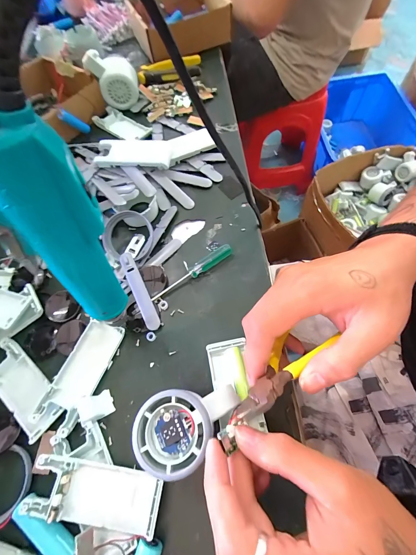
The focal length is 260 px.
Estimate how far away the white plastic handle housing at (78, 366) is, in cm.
25.8
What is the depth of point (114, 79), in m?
0.393
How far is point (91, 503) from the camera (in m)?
0.199
